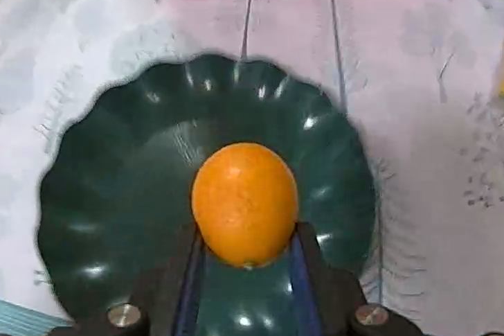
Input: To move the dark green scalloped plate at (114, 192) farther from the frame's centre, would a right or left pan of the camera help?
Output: right
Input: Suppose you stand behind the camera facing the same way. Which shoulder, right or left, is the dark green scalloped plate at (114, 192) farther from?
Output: right
